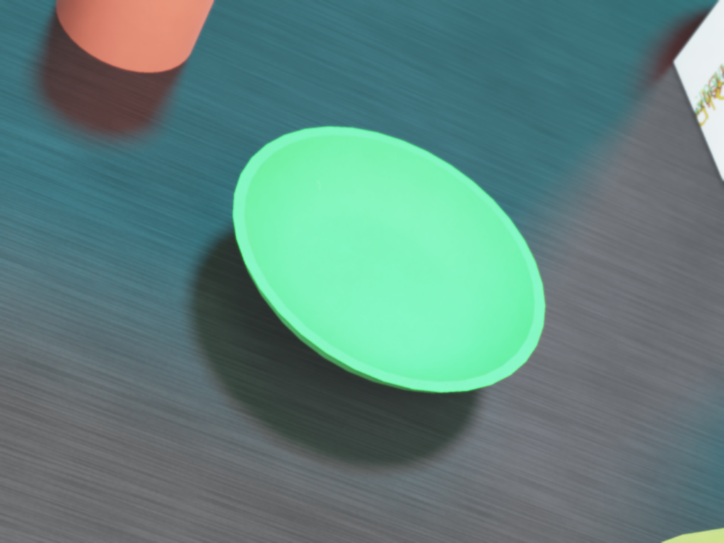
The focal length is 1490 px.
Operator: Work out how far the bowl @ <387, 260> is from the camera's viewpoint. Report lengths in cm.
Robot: 42.7
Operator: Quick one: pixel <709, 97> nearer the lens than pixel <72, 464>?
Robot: No
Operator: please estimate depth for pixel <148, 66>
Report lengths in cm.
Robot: 44.1
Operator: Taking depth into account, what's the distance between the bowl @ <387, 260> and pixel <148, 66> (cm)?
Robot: 9.2
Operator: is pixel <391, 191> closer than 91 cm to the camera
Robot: Yes
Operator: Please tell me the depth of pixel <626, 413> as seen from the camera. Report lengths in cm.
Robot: 43.3
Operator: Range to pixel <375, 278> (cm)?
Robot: 42.0
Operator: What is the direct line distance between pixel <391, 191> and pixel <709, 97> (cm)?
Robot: 16.4
